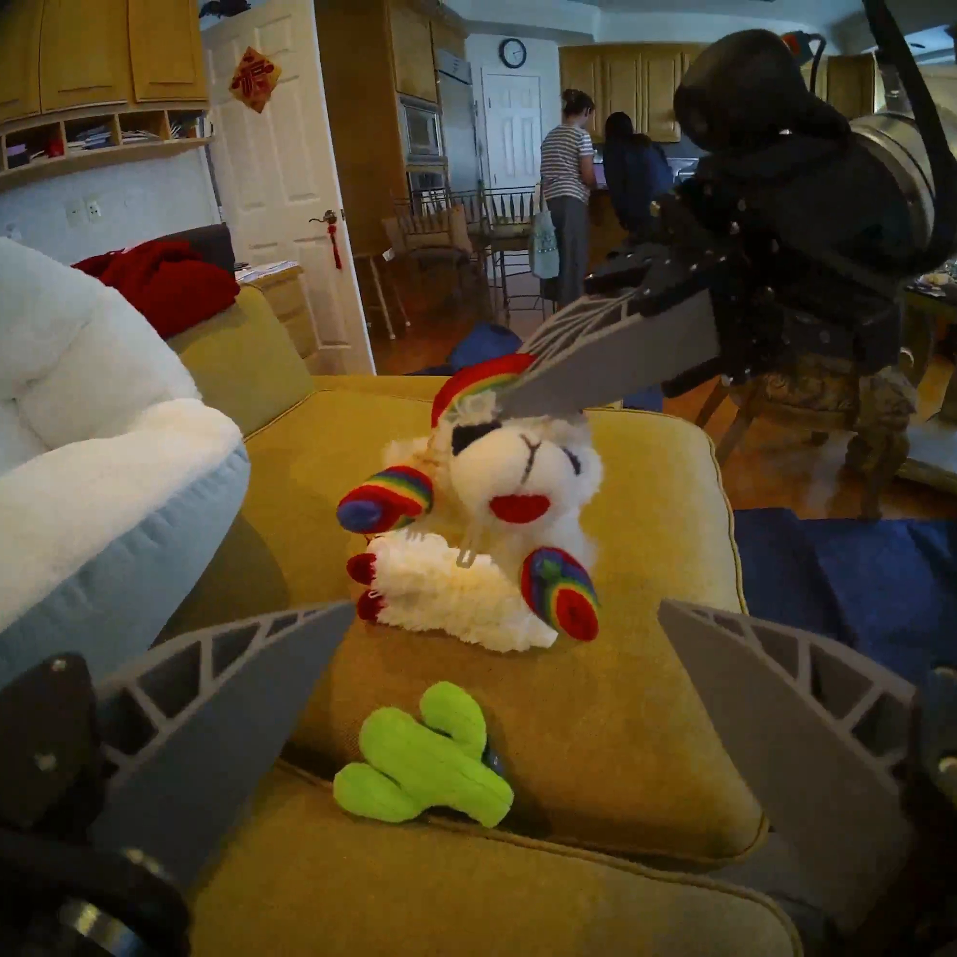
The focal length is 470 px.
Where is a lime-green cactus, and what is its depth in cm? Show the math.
Position in the image: (426, 765)
Opposite edges: (422, 812), (427, 690)
Size in the image = √((427 - 422)² + (812 - 690)²) = 122 px
Actual size ≈ 7.4 cm
Distance = focal length · actual size / size in the image = 470 · 7.4 / 122 = 28.5 cm
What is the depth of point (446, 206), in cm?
346.8
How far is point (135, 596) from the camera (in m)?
0.241
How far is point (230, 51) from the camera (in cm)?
179.7
